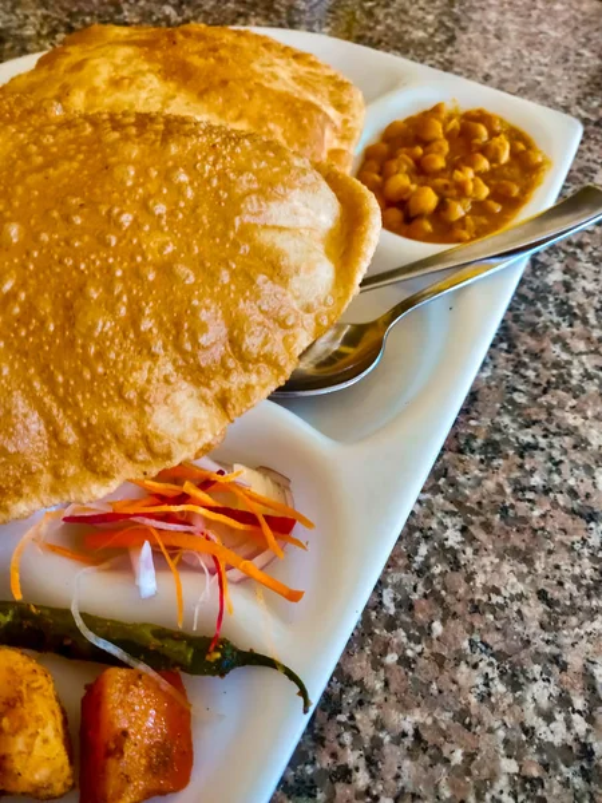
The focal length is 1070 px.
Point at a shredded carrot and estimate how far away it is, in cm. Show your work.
Pixel: (193, 546)
Edges: (91, 533), (303, 592)
Size in the image = sqrt((303 - 91)^2 + (592 - 533)^2) = 220 px
Actual size ≈ 6.2 cm
Depth = focal length * actual size / size in the image = 1070 * 6.2 / 220 = 30.2 cm
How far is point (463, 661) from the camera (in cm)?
30.1
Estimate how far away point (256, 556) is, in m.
0.308
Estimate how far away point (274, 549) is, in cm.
30.2
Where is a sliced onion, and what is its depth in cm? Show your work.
Pixel: (114, 647)
Edges: (74, 578), (186, 707)
Size in the image = sqrt((186 - 74)^2 + (707 - 578)^2) = 171 px
Actual size ≈ 4.5 cm
Depth = focal length * actual size / size in the image = 1070 * 4.5 / 171 = 28.2 cm
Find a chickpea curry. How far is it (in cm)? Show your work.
Pixel: (451, 174)
Edges: (361, 181), (549, 165)
Size in the image = sqrt((549 - 361)^2 + (181 - 165)^2) = 189 px
Actual size ≈ 7.6 cm
Depth = focal length * actual size / size in the image = 1070 * 7.6 / 189 = 43.0 cm
